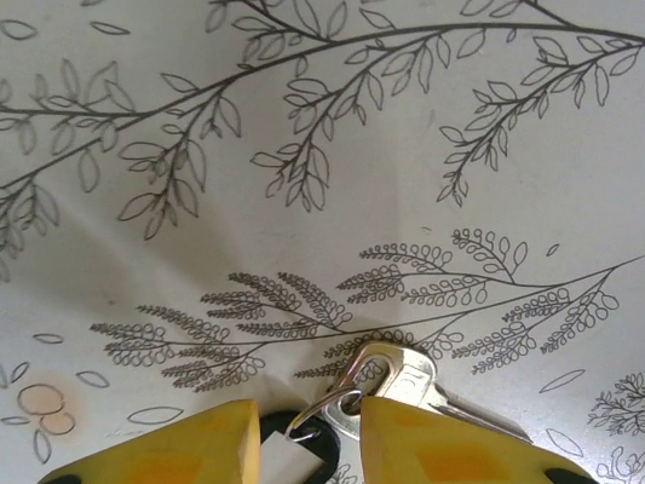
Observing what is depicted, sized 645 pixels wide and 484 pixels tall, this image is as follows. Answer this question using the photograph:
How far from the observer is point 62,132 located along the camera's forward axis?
0.255ft

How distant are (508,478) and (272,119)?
65 millimetres

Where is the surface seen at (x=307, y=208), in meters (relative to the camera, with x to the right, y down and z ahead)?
(-0.003, -0.006, 0.088)

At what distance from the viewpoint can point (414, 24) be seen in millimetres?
79

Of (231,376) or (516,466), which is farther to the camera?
(231,376)

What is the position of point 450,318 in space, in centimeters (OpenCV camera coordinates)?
(2.7, 1.6, 9.9)

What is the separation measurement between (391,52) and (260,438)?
3.22 inches

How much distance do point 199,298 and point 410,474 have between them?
4.9 centimetres

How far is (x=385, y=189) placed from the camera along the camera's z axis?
0.088 metres

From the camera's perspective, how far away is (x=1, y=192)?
8.0 centimetres

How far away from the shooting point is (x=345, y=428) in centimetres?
10.6

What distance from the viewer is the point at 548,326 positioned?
0.337 ft

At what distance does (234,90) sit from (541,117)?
56mm

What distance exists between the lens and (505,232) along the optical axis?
94mm

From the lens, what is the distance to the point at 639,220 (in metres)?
0.097

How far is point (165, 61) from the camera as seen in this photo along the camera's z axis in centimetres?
7.6

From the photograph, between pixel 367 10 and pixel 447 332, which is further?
pixel 447 332

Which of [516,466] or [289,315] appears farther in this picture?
[289,315]

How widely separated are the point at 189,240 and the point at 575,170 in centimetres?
7.4

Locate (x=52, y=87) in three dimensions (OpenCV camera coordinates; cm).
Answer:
(-4.4, -2.5, 7.5)

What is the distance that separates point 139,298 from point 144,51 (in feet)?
0.146
